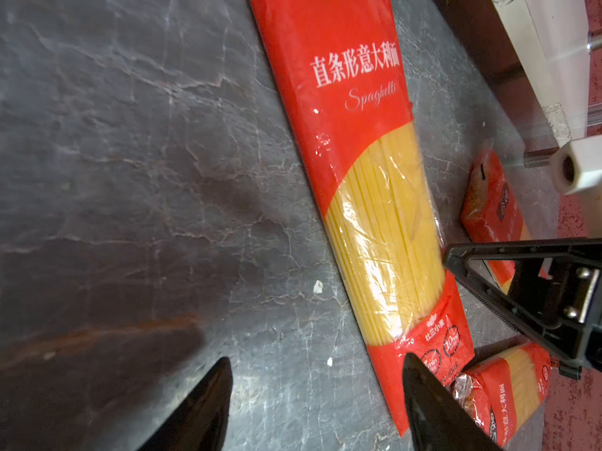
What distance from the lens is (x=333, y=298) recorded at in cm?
15.1

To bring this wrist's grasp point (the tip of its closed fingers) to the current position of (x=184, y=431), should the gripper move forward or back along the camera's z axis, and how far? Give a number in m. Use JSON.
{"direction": "back", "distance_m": 0.029}

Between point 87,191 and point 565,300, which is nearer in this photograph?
point 87,191

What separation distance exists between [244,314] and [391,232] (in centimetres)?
8.7

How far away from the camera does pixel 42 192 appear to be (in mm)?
83

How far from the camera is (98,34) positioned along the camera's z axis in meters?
0.090

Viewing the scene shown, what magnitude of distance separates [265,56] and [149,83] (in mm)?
55

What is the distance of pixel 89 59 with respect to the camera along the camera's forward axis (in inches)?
3.48

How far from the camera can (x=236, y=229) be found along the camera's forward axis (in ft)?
0.385

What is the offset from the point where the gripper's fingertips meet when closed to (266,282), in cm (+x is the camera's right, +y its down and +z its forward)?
(-2.2, -2.4, 3.2)

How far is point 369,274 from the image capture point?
0.464 feet

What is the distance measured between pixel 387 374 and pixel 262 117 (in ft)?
0.534

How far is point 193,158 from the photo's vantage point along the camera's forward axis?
0.350 ft

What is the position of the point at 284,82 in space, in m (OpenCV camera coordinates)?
(-0.007, -0.063, 0.120)

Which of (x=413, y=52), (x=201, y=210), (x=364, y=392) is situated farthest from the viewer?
(x=413, y=52)

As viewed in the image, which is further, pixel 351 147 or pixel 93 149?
pixel 351 147

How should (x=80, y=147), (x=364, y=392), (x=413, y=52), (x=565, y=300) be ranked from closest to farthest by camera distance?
(x=80, y=147) → (x=565, y=300) → (x=364, y=392) → (x=413, y=52)

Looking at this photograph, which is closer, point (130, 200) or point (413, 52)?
point (130, 200)

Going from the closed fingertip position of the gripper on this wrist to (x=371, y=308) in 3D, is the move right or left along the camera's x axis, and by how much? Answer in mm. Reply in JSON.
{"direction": "right", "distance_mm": 36}

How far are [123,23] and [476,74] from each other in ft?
1.067

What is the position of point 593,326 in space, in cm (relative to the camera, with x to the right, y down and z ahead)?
(15.0, 4.8, 12.0)

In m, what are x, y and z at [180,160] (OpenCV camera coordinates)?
(-0.047, -0.024, 0.104)

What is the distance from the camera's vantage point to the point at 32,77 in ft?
0.267

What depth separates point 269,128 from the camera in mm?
127

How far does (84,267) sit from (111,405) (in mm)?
46

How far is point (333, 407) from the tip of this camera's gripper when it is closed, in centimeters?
7.9

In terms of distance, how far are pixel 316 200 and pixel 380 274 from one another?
0.175 ft
